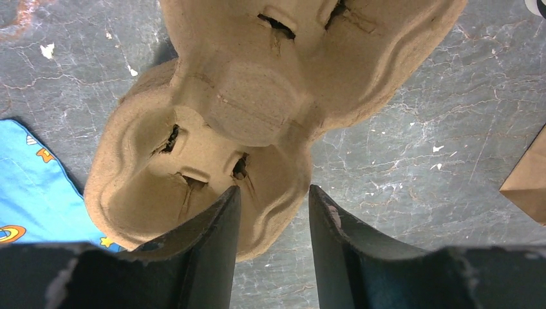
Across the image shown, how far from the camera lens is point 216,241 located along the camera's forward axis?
0.286 feet

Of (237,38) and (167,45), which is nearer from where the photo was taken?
(237,38)

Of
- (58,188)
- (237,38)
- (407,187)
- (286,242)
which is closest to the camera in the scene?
(237,38)

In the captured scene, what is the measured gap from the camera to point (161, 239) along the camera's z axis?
80 millimetres

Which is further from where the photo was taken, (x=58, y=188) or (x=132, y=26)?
(x=58, y=188)

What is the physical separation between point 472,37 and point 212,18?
0.649 feet

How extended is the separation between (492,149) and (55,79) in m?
0.380

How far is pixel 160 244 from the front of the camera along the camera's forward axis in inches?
2.90

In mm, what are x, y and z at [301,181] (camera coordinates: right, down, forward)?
(13, 14, 147)

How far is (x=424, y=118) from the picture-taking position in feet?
0.798

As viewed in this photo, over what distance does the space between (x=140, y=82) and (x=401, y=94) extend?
19.1 centimetres

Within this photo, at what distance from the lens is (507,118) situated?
258mm

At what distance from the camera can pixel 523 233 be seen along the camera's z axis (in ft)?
1.267

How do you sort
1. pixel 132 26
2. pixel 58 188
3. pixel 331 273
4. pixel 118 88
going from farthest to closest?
pixel 58 188, pixel 118 88, pixel 132 26, pixel 331 273

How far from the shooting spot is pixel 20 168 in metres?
0.208

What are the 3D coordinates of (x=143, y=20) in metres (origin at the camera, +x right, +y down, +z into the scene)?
(-0.082, -0.082, 0.168)

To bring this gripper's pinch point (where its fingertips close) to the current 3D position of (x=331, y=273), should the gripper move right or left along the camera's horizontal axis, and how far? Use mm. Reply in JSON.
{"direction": "right", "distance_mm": 18}

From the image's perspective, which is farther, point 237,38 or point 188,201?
point 188,201

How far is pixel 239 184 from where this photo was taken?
184 millimetres

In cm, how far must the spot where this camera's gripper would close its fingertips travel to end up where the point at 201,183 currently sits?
6.4

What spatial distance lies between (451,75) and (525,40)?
5.9 cm

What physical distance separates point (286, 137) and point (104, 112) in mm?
142

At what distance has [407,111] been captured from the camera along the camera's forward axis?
237 mm

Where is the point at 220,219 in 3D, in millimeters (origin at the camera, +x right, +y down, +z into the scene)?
(-20, 22, 96)

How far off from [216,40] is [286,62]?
3.2cm

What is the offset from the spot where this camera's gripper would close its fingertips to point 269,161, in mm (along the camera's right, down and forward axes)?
(-3, -15, 15)

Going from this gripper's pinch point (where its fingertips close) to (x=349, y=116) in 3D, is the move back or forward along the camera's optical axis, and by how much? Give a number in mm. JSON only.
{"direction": "back", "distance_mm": 22}
